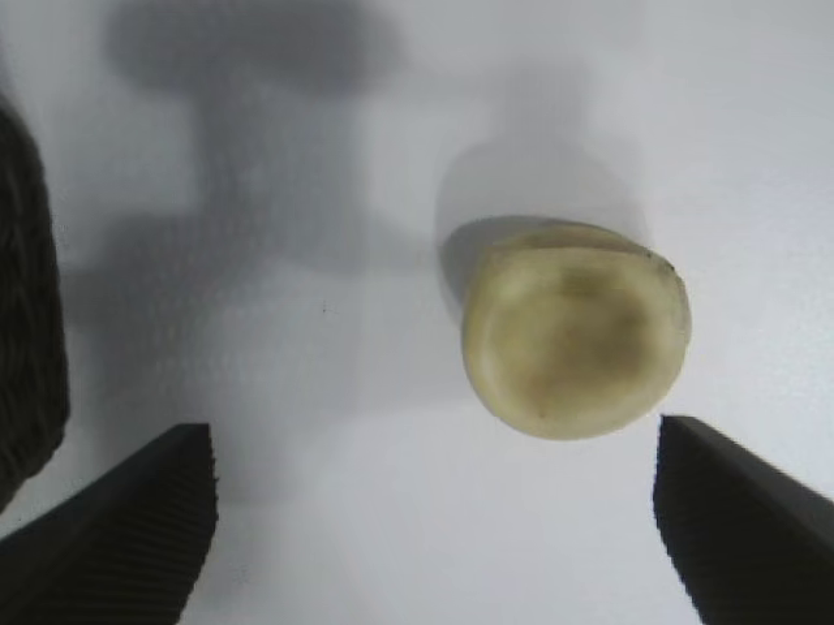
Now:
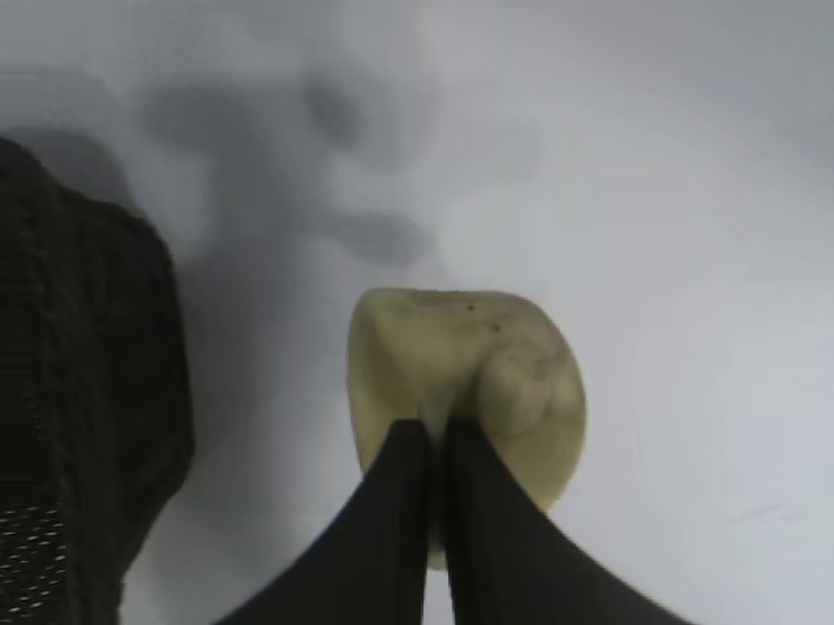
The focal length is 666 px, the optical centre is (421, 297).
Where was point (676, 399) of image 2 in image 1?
[717, 379]
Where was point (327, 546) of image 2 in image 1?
on the gripper
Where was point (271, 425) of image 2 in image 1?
[162, 393]
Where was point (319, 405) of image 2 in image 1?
[226, 369]
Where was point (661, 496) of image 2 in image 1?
hidden
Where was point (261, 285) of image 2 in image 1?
[144, 202]
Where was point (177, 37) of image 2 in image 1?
out of view
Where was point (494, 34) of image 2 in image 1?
out of view
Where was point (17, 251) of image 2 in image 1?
out of view
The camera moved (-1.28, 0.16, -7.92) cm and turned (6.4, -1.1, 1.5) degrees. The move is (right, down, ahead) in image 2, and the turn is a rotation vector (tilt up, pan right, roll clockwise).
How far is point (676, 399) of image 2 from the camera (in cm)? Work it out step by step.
Match in image 1: (717, 379)
Lens distortion: small
With the camera's turn undone = (717, 379) rotated by (-6.4, 1.1, -1.5) degrees = (742, 449)
Shift in x = 742 - 676 = 66 px
Pixels from centre = 742 - 421 = 321 px
Depth = (focal length * move right - pixels from centre * move ahead) / shift = (666 * (-1.28) - 321 * (-7.92)) / 66 = (-852.48 - (-2542.32)) / 66 = 1689.84 / 66 = 25.6 cm
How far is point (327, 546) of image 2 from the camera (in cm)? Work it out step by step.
Match in image 1: it moves with the camera, so can't triangulate
Depth by eye ~ 7.8 cm
